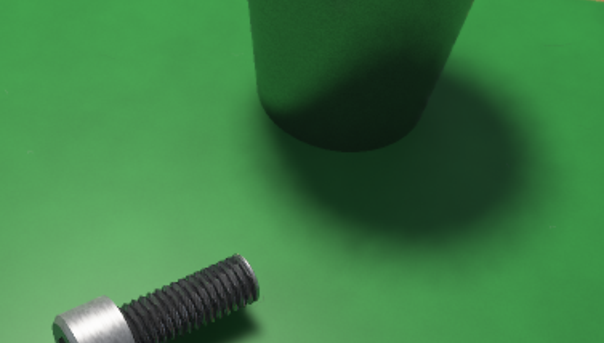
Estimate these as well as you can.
Depth comparison of the spot at pixel [318, 77] and the bolt near [146, 322]: the farther is the spot at pixel [318, 77].
The picture puts the spot at pixel [173, 199] at a depth of 35.9 cm.
Looking through the camera, the spot at pixel [140, 188] is about 36.1 cm away.
The estimated depth of the spot at pixel [595, 295] from the camera is 34.8 cm.
The estimated depth of the spot at pixel [165, 130] from the camera is 38.0 cm.
The camera is separated from the spot at pixel [393, 292] by 34.1 cm.
Going straight from the bolt near [146, 322] to the spot at pixel [165, 130] covers 9.4 cm.
